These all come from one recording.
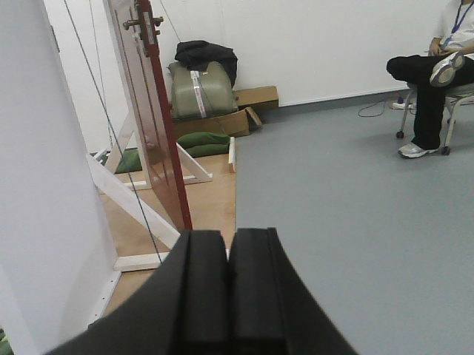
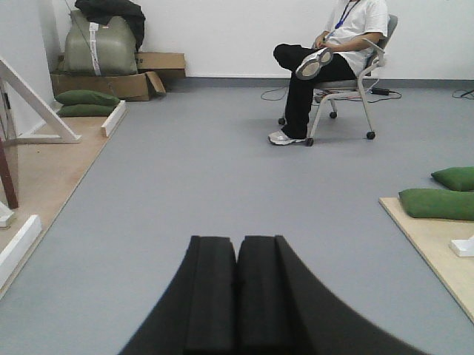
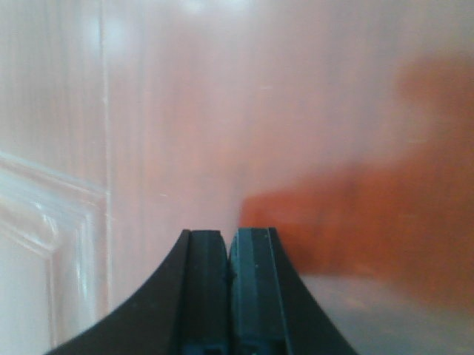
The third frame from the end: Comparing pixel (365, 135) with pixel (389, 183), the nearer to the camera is pixel (389, 183).
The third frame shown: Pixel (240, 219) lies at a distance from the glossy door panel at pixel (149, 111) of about 0.2 feet.
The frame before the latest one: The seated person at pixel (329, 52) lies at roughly 7.4 feet from the camera.
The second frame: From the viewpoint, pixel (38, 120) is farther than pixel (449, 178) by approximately 2.3 feet.
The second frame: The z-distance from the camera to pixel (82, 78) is 10.7 feet.
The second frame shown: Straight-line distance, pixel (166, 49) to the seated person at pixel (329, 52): 6.7 feet.
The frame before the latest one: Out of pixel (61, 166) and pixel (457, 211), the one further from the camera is pixel (61, 166).
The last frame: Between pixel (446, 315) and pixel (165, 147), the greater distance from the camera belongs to pixel (165, 147).
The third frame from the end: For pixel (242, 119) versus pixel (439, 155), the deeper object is pixel (242, 119).
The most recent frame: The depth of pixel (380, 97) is 0.3 feet.
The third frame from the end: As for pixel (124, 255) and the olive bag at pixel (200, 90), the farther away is the olive bag at pixel (200, 90).
